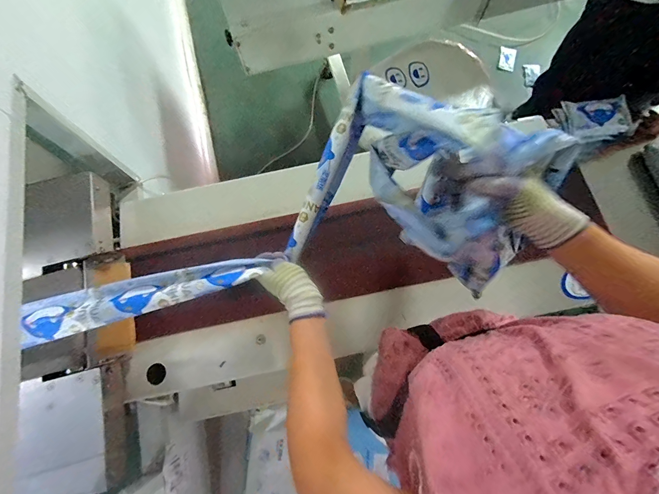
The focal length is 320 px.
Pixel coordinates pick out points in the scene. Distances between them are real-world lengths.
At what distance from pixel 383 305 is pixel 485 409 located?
38.6 centimetres

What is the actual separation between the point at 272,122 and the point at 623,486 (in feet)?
5.725

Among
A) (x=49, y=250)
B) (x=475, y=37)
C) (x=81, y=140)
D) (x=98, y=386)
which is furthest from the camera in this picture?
(x=475, y=37)

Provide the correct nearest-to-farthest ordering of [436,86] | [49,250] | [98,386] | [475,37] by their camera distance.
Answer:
[98,386], [49,250], [436,86], [475,37]

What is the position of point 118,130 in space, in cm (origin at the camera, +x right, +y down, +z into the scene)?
(-56.9, -31.4, 84.8)

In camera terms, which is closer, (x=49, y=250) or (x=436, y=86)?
(x=49, y=250)

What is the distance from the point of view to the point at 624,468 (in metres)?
0.161

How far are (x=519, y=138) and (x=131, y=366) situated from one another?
72.3 cm

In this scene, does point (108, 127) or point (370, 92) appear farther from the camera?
point (108, 127)

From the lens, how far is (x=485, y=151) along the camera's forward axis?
0.350 metres

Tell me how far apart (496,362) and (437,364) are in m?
0.054

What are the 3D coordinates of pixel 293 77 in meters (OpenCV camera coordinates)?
(-0.181, -0.846, 1.579)

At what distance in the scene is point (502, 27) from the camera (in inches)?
63.66

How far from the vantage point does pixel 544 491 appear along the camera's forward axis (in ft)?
0.565

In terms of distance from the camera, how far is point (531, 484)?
0.584 ft

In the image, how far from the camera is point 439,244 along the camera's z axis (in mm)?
394

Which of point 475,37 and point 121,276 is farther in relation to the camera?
point 475,37

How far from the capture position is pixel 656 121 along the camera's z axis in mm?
777

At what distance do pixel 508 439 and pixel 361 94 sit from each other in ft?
1.501

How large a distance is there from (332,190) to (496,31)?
1.704 m

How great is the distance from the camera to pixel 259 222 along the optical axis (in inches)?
26.99

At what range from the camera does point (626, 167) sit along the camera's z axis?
73.7 cm

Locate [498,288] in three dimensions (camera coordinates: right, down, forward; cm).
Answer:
(31.0, 7.7, 58.3)
